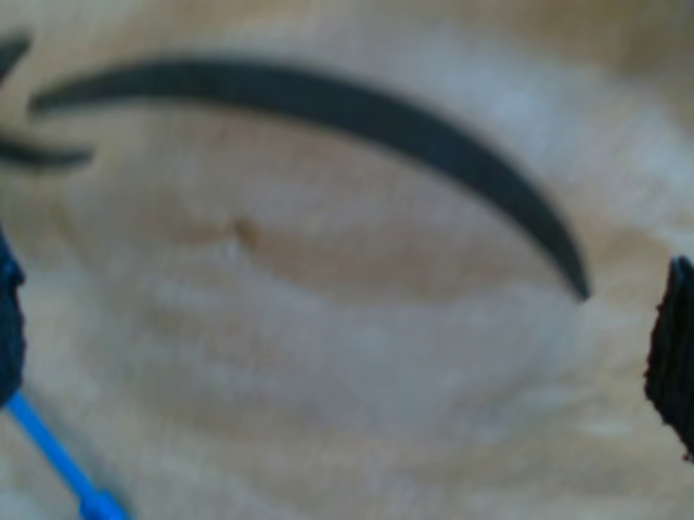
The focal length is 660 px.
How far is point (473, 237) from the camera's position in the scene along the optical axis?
30.1cm

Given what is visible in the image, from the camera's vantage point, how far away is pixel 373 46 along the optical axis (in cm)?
28.6
